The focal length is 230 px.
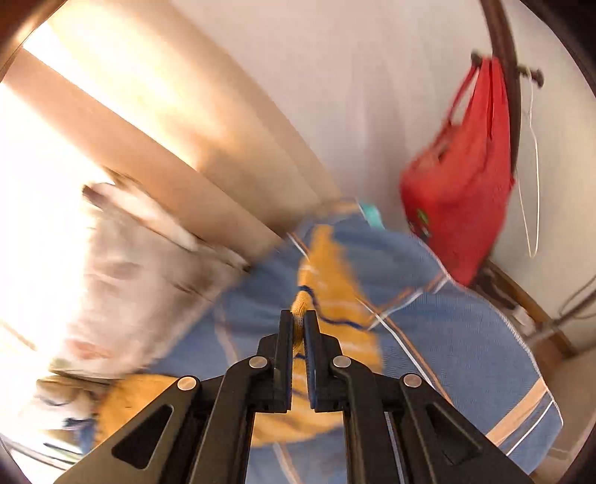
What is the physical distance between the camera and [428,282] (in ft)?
0.60

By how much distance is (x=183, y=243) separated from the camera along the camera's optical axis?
0.742ft

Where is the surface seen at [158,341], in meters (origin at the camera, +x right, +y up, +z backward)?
(-0.206, -0.130, -0.289)

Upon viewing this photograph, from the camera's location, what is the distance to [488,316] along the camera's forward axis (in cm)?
14.0

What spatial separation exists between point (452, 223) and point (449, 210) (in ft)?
0.10

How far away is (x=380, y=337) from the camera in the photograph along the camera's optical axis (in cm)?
18.2

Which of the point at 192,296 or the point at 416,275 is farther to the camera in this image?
the point at 192,296

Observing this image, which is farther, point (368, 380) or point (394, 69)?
point (394, 69)

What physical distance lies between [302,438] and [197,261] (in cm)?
22.2

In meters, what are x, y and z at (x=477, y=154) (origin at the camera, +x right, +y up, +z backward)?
(0.270, 0.149, -0.235)

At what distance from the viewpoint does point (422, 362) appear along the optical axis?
153 mm

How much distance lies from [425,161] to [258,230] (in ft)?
1.04

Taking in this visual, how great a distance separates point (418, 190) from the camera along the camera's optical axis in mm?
349

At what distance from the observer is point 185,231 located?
22.4 cm

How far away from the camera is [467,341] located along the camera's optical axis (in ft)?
0.46

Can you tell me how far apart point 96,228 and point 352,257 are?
0.26 metres

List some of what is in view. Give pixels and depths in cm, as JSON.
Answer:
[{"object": "red bag", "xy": [462, 194], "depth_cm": 29.5}]

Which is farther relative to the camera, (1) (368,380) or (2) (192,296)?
(2) (192,296)
